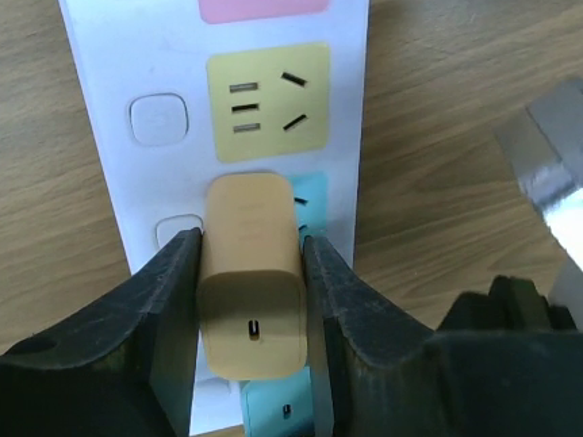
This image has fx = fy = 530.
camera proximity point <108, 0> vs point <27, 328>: point <108, 0>
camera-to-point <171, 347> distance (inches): 4
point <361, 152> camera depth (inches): 8
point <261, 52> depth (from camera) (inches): 5
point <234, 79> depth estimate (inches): 5
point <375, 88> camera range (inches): 7
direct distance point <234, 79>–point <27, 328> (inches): 6
